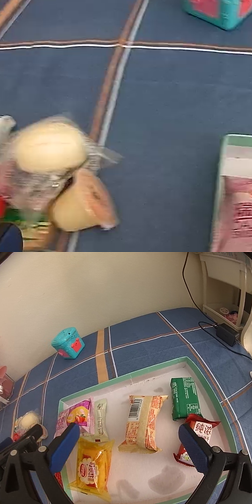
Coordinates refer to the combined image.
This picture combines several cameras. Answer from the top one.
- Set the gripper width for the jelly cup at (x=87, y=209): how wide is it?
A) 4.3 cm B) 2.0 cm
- A
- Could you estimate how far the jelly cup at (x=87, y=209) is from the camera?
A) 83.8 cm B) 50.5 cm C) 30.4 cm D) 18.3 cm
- D
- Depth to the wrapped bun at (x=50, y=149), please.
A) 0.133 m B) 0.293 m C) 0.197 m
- C
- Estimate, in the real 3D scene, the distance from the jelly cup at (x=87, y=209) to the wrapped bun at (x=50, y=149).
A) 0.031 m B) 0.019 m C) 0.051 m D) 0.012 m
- C
